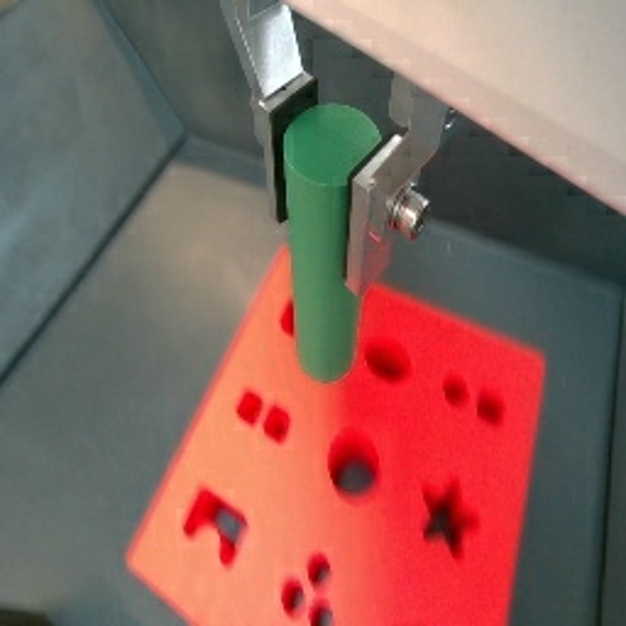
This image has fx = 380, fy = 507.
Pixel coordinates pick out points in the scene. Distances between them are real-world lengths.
**Could you work out the distance between pixel x=605, y=500 and pixel x=551, y=580? Use a full sentence.**
The actual distance between pixel x=605, y=500 and pixel x=551, y=580 is close to 0.066 m.

**Does pixel x=416, y=128 or pixel x=370, y=338 sit farther from the camera? Use a full sentence.**
As for pixel x=416, y=128 and pixel x=370, y=338, the farther away is pixel x=370, y=338.

**How far into the scene is pixel x=111, y=597, counting from the camera? Use a full sentence.**
The photo places pixel x=111, y=597 at a depth of 0.297 m.

